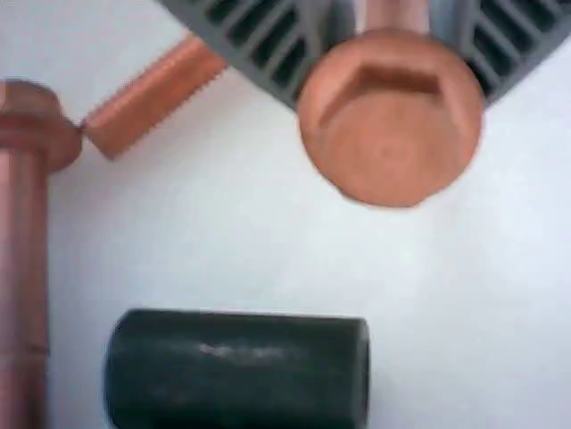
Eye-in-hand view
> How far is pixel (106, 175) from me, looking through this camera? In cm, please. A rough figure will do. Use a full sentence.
The estimated depth of pixel (106, 175) from the camera is 15 cm.
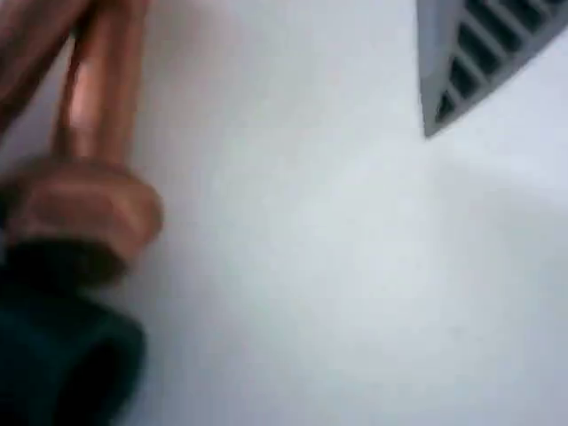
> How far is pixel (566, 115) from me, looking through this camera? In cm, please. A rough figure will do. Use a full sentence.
The estimated depth of pixel (566, 115) from the camera is 11 cm.
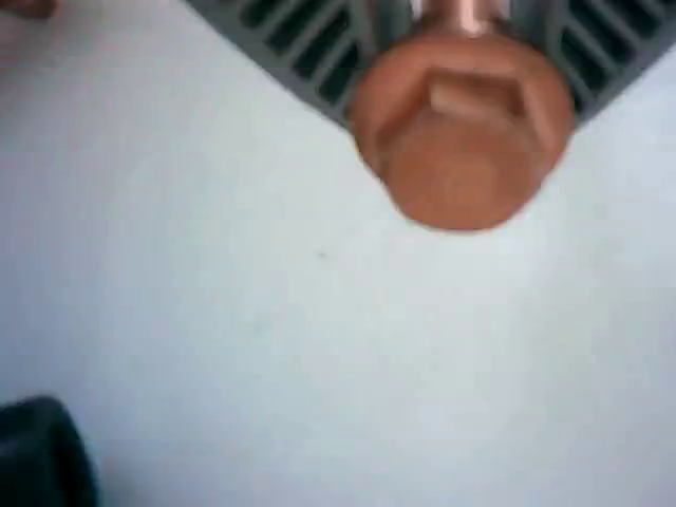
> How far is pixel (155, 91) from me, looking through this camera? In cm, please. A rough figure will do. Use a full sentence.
The estimated depth of pixel (155, 91) from the camera is 11 cm.
